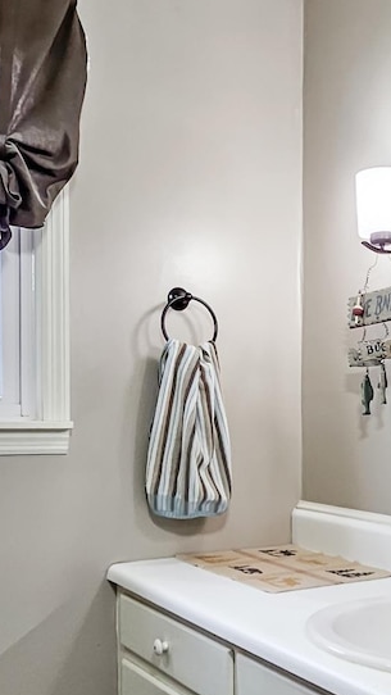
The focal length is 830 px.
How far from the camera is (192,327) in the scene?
7.21ft

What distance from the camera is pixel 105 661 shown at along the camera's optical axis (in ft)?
6.61

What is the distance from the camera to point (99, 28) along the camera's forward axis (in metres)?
2.15

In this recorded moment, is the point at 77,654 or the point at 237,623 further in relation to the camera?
the point at 77,654

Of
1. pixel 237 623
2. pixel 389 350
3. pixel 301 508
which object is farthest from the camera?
pixel 301 508

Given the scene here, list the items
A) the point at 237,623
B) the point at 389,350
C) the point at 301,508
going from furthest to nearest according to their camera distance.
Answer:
the point at 301,508, the point at 389,350, the point at 237,623

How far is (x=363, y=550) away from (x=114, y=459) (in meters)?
0.66

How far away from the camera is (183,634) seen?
1.64 m

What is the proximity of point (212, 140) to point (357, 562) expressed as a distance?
3.83ft

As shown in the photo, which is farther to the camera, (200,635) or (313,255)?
(313,255)

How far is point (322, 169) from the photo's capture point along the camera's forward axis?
90.8 inches

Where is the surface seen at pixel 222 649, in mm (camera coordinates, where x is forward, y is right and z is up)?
(1493, 49, -562)

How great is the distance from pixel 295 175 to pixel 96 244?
650 mm

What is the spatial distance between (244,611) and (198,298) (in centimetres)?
92

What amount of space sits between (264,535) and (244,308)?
2.05 feet

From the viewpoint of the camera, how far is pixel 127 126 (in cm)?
216

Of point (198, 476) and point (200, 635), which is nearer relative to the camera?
point (200, 635)

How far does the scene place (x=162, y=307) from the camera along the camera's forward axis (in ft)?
7.07

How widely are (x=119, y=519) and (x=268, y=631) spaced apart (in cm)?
75

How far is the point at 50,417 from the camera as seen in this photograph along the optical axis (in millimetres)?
1994

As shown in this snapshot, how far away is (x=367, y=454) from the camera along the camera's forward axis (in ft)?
6.71

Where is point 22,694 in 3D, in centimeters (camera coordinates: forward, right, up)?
(192, -41, -82)

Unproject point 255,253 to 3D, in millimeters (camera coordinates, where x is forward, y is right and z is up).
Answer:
(2304, 168, 253)
